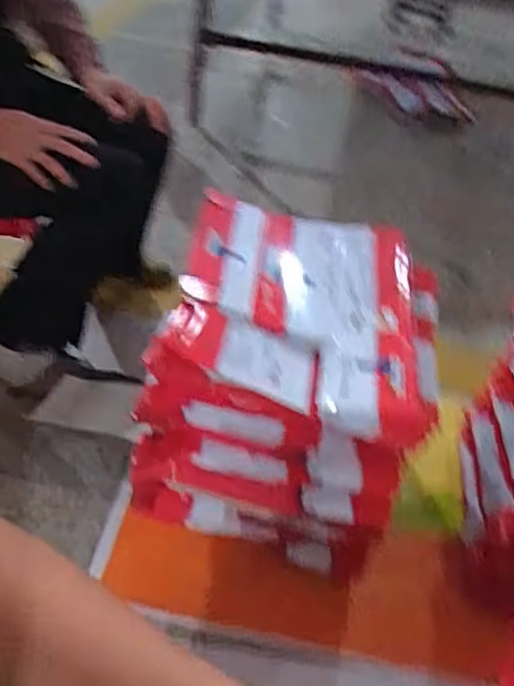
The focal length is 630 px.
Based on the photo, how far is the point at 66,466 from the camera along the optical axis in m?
1.019

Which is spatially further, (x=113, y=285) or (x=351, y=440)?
(x=113, y=285)

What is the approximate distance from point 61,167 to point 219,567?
632 mm

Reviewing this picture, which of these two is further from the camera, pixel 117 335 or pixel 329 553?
pixel 117 335

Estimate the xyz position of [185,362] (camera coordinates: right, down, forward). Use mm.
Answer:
(-82, 23, 722)

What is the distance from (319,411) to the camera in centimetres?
72.6

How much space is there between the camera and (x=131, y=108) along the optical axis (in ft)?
3.153

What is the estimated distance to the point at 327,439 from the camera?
753mm

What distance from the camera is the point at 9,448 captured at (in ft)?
3.399

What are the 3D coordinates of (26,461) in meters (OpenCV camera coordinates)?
(-0.379, 0.195, 1.033)

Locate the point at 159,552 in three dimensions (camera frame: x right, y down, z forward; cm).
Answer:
(-14.7, 31.5, 96.1)

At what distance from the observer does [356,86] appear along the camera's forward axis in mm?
2026

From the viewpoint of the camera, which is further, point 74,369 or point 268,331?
point 74,369

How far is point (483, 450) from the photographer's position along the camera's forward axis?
3.405ft

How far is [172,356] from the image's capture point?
2.370 feet

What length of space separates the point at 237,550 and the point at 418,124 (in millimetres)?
1747

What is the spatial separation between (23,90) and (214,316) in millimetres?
572

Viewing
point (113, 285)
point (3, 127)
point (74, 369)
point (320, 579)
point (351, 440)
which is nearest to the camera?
point (351, 440)

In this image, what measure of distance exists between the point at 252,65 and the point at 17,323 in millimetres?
1067

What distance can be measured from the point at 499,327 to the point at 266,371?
2.491 feet

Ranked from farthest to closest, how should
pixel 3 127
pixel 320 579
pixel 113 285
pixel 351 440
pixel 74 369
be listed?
pixel 113 285
pixel 74 369
pixel 320 579
pixel 3 127
pixel 351 440

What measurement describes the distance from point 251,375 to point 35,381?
0.495m

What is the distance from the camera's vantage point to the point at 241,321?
76.2 cm
